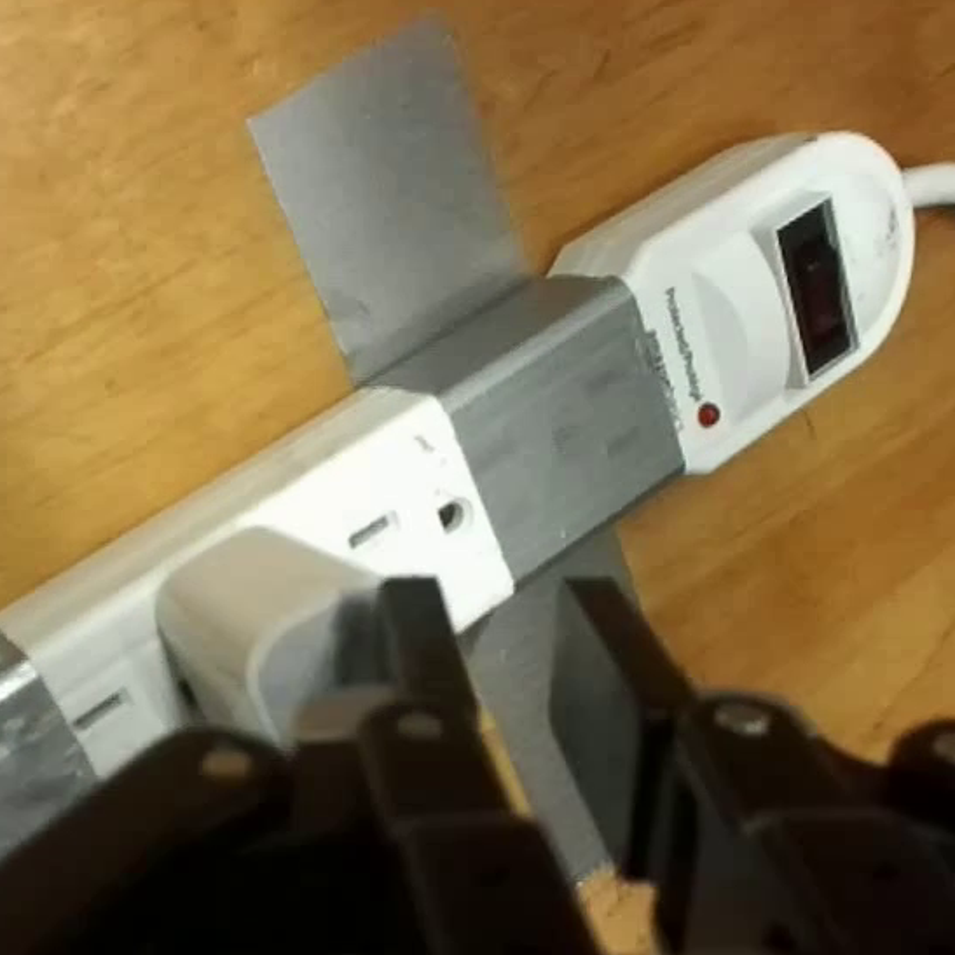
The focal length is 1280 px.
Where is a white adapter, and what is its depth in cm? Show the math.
Pixel: (760, 252)
Edge pixels: (694, 172), (834, 383)
Apparent size = √((834 - 694)² + (383 - 172)²) = 253 px
Actual size ≈ 5.3 cm
Distance from the camera = focal length × actual size / apparent size = 1280 × 5.3 / 253 = 26.8 cm
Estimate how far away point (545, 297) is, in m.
0.25
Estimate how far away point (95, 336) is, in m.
0.22
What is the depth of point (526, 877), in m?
0.10
